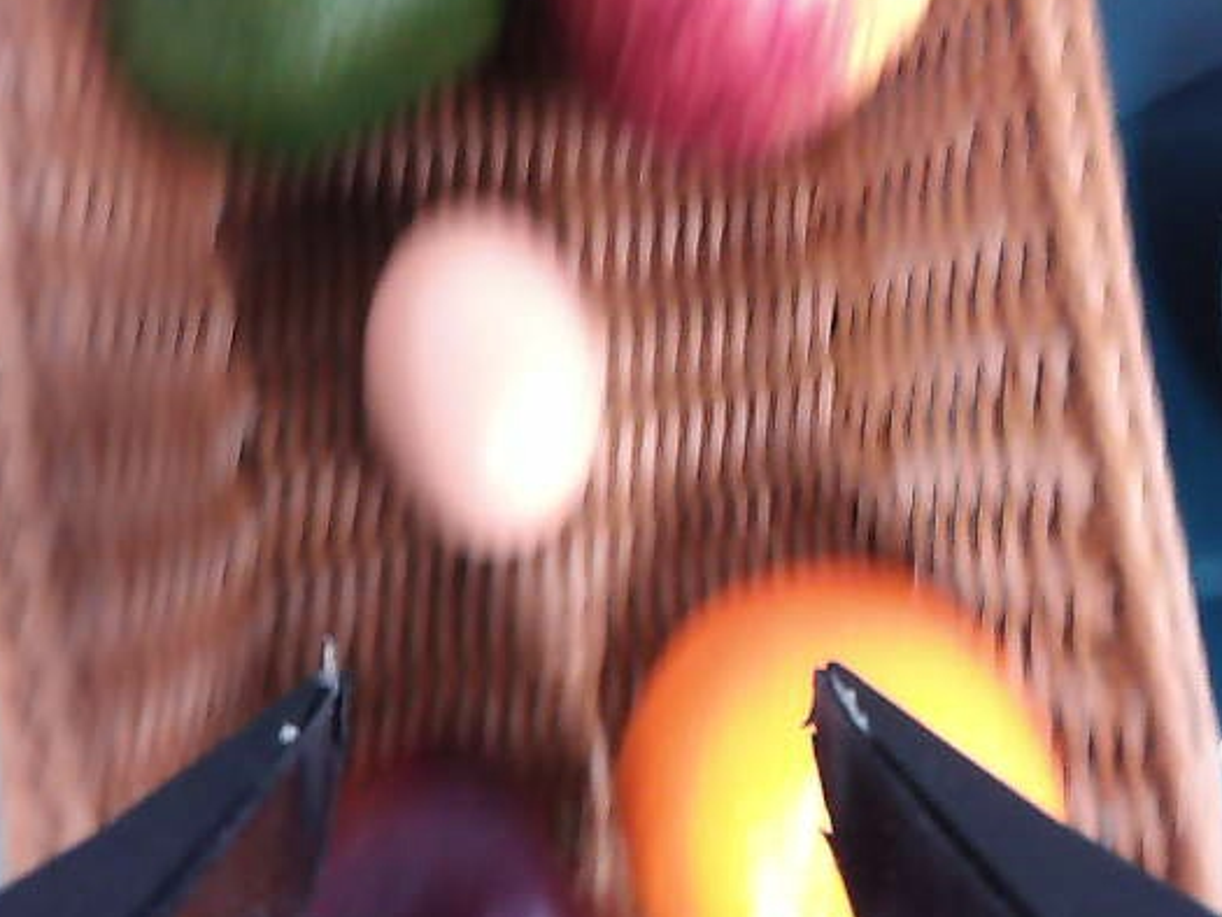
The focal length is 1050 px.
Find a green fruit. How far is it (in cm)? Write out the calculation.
Position in the image: (278, 15)
Endpoints: (110, 20), (501, 20)
Size in pixels = 501 - 110 = 391 px
Real size ≈ 6.7 cm
Distance from the camera = focal length · real size / size in pixels = 1050 · 6.7 / 391 = 18.0 cm
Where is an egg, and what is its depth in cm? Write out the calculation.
Position in the image: (485, 347)
Endpoints: (364, 380), (604, 380)
Size in pixels = 604 - 364 = 240 px
Real size ≈ 4.4 cm
Distance from the camera = focal length · real size / size in pixels = 1050 · 4.4 / 240 = 19.2 cm
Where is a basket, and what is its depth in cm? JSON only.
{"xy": [878, 343], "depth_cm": 22.8}
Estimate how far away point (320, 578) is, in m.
0.217
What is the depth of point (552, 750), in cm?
22.4
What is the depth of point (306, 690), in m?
0.121
